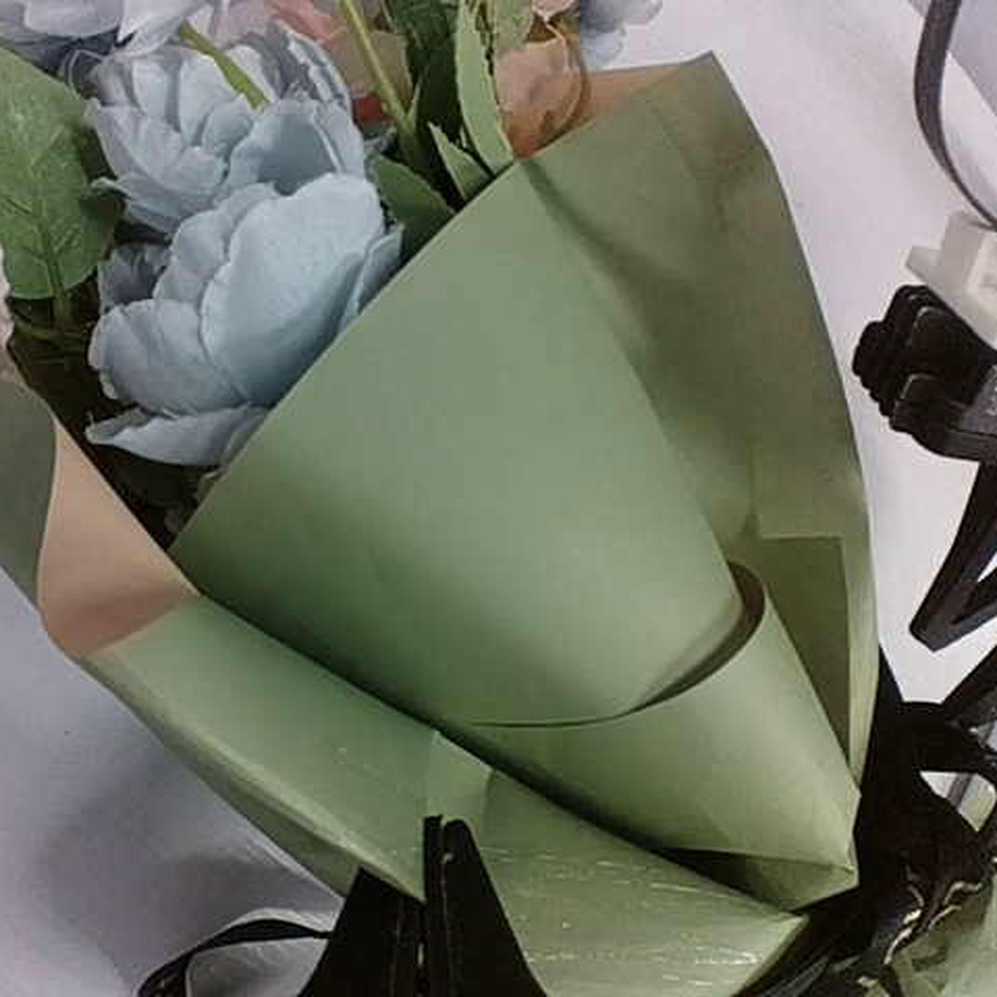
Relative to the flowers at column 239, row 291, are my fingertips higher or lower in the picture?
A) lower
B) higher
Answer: A
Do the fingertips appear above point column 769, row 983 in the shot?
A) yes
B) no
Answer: A
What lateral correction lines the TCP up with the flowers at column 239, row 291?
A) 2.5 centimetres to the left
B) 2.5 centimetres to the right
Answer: A
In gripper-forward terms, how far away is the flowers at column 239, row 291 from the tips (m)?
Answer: 0.029 metres
